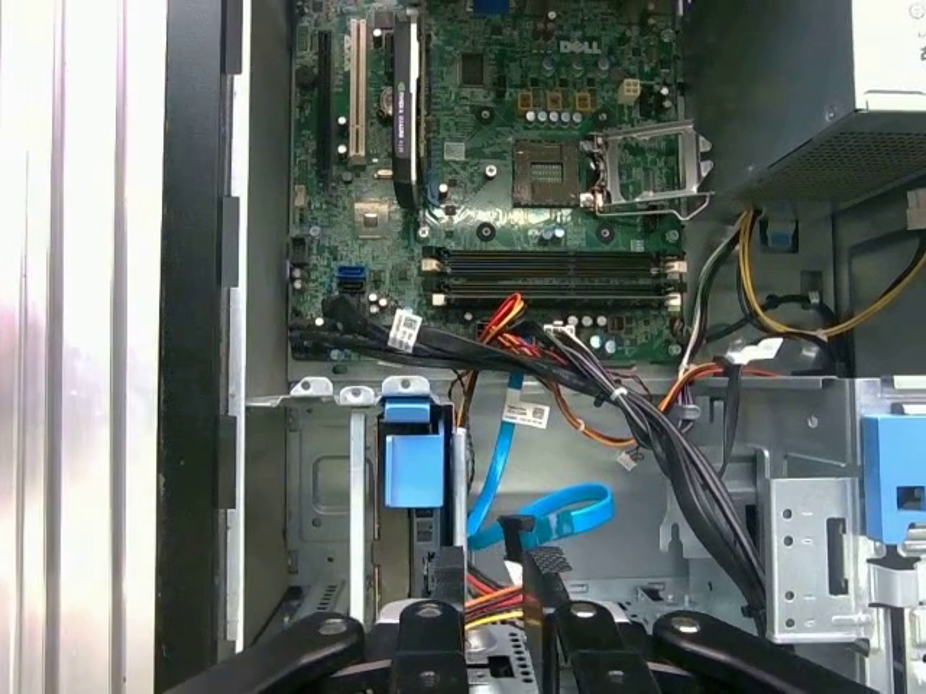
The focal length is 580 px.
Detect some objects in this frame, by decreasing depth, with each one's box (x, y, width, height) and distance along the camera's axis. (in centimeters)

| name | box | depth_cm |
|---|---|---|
| green motherboard | [289, 0, 394, 364] | 36.0 |
| black RAM slot | [315, 30, 19, 154] | 35.0 |
| black RAM slot | [434, 282, 236, 26] | 34.0 |
| yellow cable | [739, 211, 187, 126] | 33.9 |
| metal drive bracket | [765, 479, 107, 164] | 21.2 |
| metal drive bracket | [349, 409, 20, 216] | 21.1 |
| blue plastic latch | [383, 398, 63, 111] | 21.0 |
| metal drive bracket | [247, 376, 186, 32] | 20.8 |
| blue plastic latch | [862, 415, 64, 130] | 20.5 |

